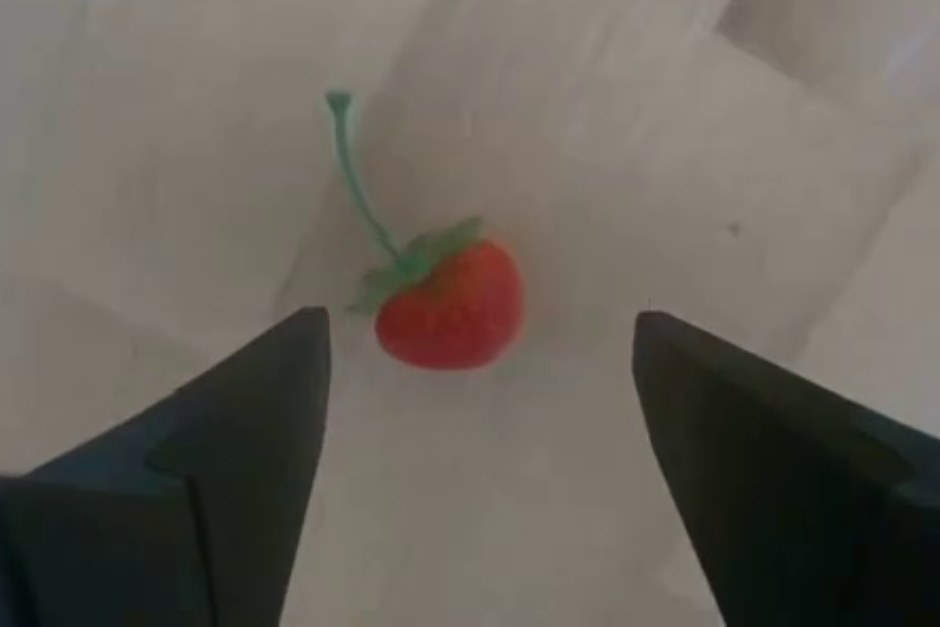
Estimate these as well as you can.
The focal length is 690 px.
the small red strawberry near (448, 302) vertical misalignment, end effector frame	0.5 centimetres up.
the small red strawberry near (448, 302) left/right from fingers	0.4 centimetres to the left.
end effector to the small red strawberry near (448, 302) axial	1.2 centimetres.
